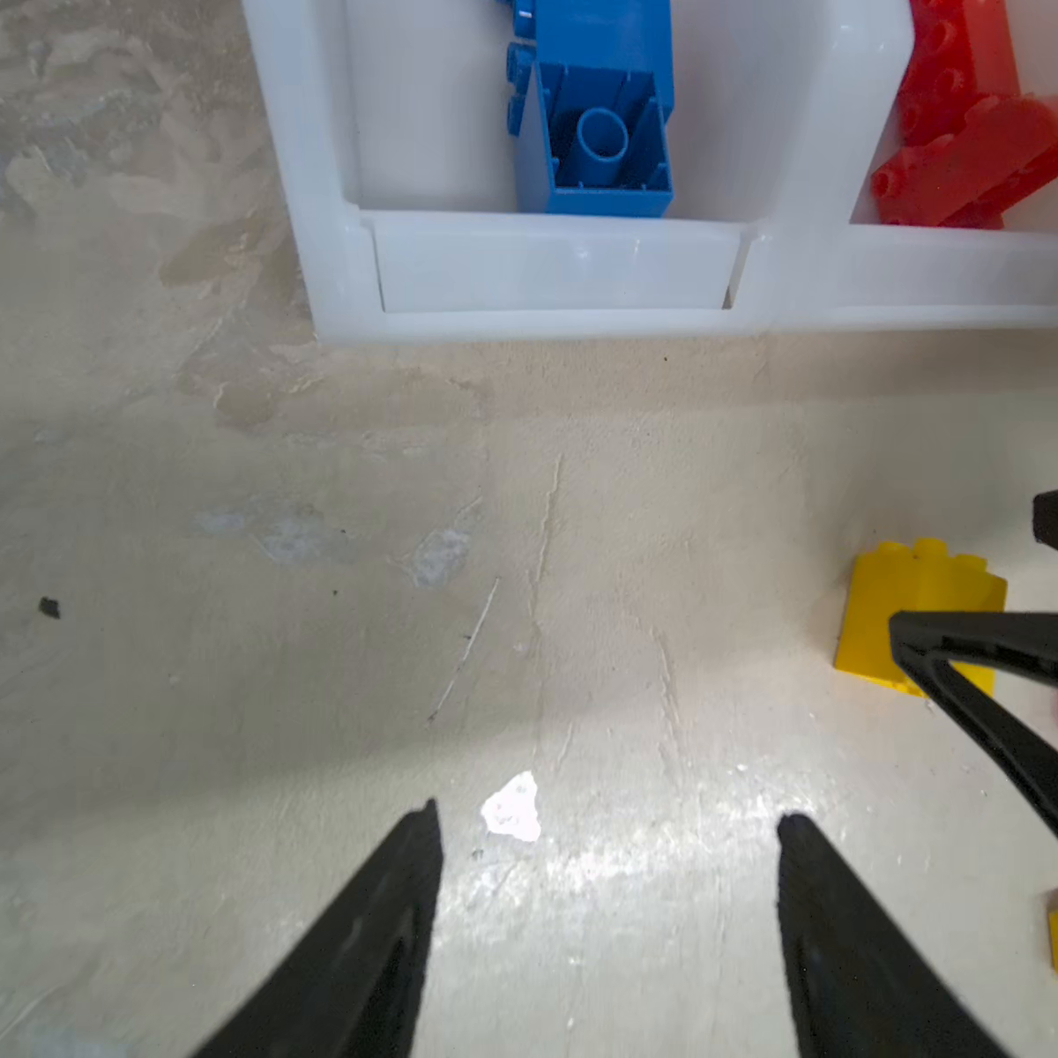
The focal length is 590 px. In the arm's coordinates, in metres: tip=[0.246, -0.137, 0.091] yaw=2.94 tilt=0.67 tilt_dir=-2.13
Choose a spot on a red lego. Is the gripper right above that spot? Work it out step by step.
Red lego: pixel (954, 182)
Going straight down, the gripper lands at: (531, 748)
Gap right in the image: about 0.125 m
Gap up in the image: about 0.161 m
Image right, in the arm's axes = (cos(yaw), sin(yaw)) = (cos(2.94), sin(2.94)) = (-0.980, 0.200)
Image up, in the arm's axes = (-sin(yaw), cos(yaw)) = (-0.200, -0.980)
Move = gap right * image right + gap up * image up = 0.125 * (-0.980, 0.200) + 0.161 * (-0.200, -0.980) = (-0.155, -0.133) m
New position = tip + move = (0.246, -0.137) + (-0.155, -0.133) = (0.091, -0.270) m
Length of the move = sqrt((-0.155)^2 + (-0.133)^2) = 0.204 m
Lined up (within 0.02 m)? 0.204 >= 0.02, so no
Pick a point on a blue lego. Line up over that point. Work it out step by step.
Blue lego: pixel (590, 75)
Going straight down, the gripper lands at: (531, 748)
Gap right in the image: about 0.003 m
Gap up in the image: about 0.159 m
Image right, in the arm's axes = (cos(yaw), sin(yaw)) = (cos(2.94), sin(2.94)) = (-0.980, 0.200)
Image up, in the arm's axes = (-sin(yaw), cos(yaw)) = (-0.200, -0.980)
Move = gap right * image right + gap up * image up = 0.003 * (-0.980, 0.200) + 0.159 * (-0.200, -0.980) = (-0.035, -0.155) m
New position = tip + move = (0.246, -0.137) + (-0.035, -0.155) = (0.211, -0.292) m
Length of the move = sqrt((-0.035)^2 + (-0.155)^2) = 0.159 m
Already lined up (within 0.02 m)? 0.159 >= 0.02, so no
